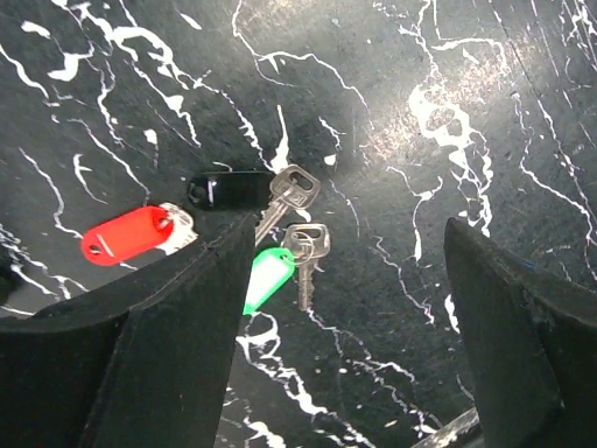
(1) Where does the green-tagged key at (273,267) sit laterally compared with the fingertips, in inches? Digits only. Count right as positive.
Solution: -1.7
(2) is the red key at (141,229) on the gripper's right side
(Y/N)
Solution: N
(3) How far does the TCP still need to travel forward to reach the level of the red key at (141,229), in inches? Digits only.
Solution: 1.8
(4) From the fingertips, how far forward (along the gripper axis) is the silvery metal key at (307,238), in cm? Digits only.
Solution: 5.2
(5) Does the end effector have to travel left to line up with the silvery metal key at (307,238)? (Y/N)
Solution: Y
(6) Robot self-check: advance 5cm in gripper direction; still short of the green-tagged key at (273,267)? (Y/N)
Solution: N
